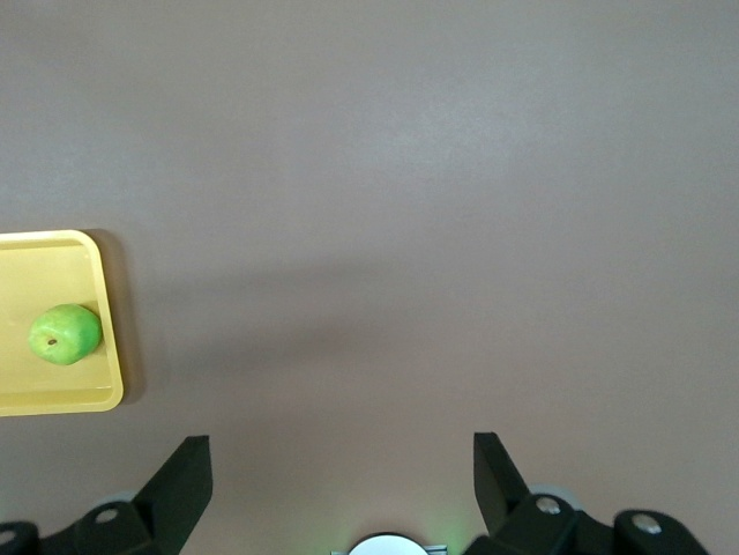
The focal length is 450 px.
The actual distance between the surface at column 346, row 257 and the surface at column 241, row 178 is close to 0.178 metres.
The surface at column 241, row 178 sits 0.605 metres from the camera.
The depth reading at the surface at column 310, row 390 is 0.662 metres.
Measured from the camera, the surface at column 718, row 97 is 0.571 metres away.
